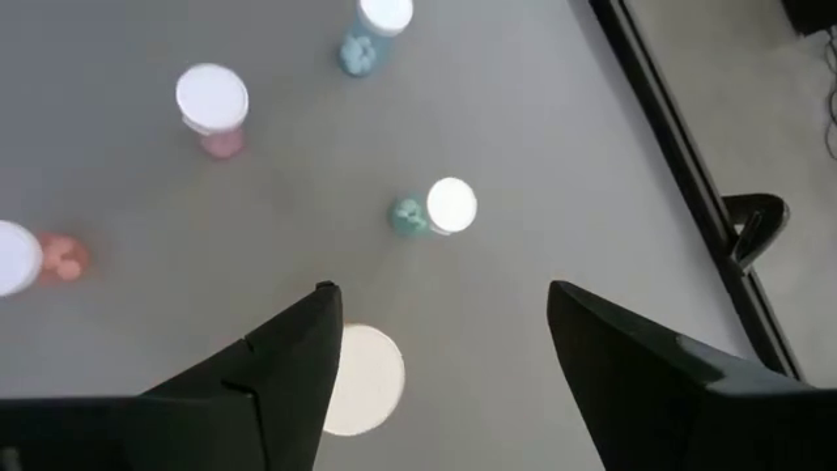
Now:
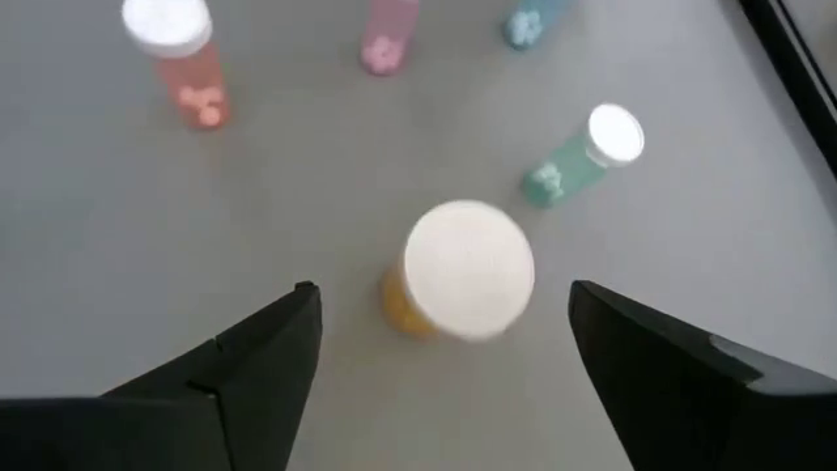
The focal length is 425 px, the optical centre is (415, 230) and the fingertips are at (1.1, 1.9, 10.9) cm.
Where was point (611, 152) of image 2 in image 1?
[450, 225]
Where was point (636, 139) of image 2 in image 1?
[469, 208]
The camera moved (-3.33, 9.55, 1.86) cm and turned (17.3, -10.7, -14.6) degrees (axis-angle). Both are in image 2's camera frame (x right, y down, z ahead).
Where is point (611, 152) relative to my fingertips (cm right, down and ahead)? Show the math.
Same point in image 1: (450, 225)
Lens distortion: small
Corrected for the turn = (450, 225) rotated by (-17.3, 10.7, 14.6) degrees = (518, 379)
Disparity in y = 379 − 152 = 227 px
Pixels from centre = 379 − 230 = 149 px
Depth = (focal length × move down − pixels from centre × move ahead) ÷ disparity = (425 × 9.55 − 149 × 1.86) ÷ 227 = (4058.75 − 277.14) ÷ 227 = 3781.61 ÷ 227 = 16.7 cm
Right of the camera = (x − centre x) × depth ÷ focal length = (611 − 415) × 16.7 ÷ 425 = 7.7 cm
Down from the camera = (y − centre y) × depth ÷ focal length = (152 − 230) × 16.7 ÷ 425 = -3.1 cm
Offset = (right, down, depth) − fingertips = (7.7, -3.1, 16.7) − (1.1, 1.9, 10.9) = (6.6, -5.0, 5.8) cm
Between the fingers? no
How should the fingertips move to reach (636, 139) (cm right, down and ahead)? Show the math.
Same point in image 1: (469, 208)
Lens distortion: small
Corrected for the turn = (469, 208) rotated by (-17.3, 10.7, 14.6) degrees = (543, 366)
Disparity in y = 366 − 139 = 227 px
Pixels from centre = 366 − 230 = 136 px
Depth = (focal length × move down − pixels from centre × move ahead) ÷ disparity = (425 × 9.55 − 136 × 1.86) ÷ 227 = (4058.75 − 252.96) ÷ 227 = 3805.79 ÷ 227 = 16.8 cm
Right of the camera = (x − centre x) × depth ÷ focal length = (636 − 415) × 16.8 ÷ 425 = 8.7 cm
Down from the camera = (y − centre y) × depth ÷ focal length = (139 − 230) × 16.8 ÷ 425 = -3.6 cm
Offset = (right, down, depth) − fingertips = (8.7, -3.6, 16.8) − (1.1, 1.9, 10.9) = (7.6, -5.5, 5.9) cm
Between the fingers? no
